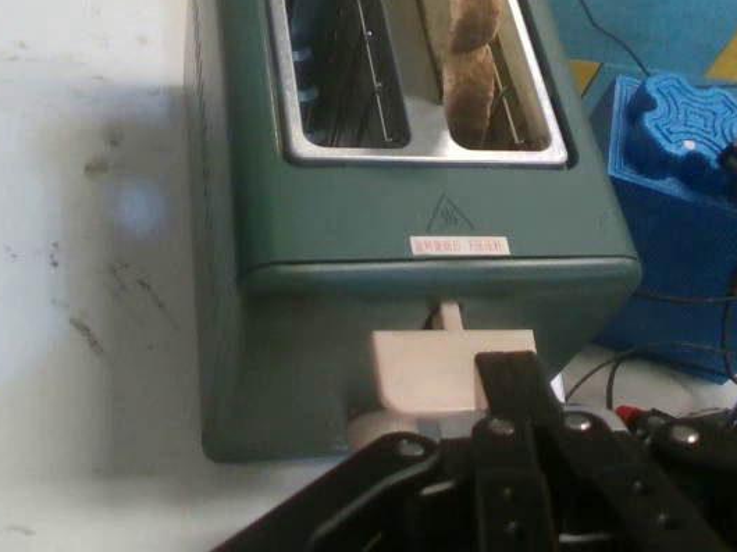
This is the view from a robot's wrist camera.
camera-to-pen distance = No pen visible.
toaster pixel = <331, 235>
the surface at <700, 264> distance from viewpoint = 985 millimeters.
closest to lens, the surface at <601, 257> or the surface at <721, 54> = The surface at <601, 257>.
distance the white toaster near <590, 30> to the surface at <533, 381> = White toaster not visible.
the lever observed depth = 247 millimeters.
